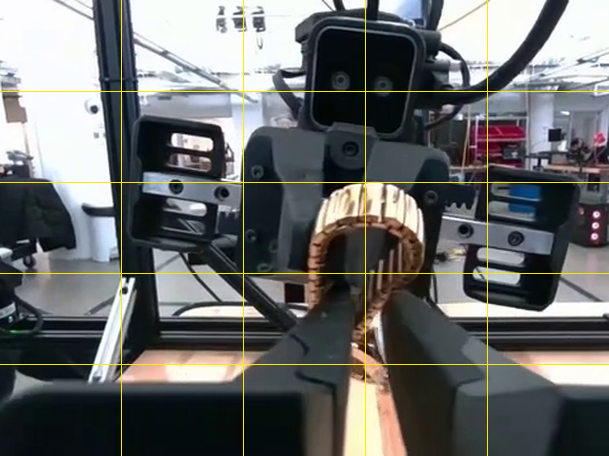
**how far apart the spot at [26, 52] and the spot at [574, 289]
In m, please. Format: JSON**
{"answer_m": 5.17}

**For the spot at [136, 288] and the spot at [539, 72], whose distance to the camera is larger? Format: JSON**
{"answer": "spot at [539, 72]"}

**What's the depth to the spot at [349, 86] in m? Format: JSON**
{"answer_m": 0.18}

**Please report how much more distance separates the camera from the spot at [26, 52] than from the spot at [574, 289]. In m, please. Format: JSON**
{"answer_m": 0.85}

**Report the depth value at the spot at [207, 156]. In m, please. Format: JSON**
{"answer_m": 0.19}

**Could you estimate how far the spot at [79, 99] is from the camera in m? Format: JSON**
{"answer_m": 4.02}

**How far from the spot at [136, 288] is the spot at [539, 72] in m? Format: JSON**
{"answer_m": 5.38}

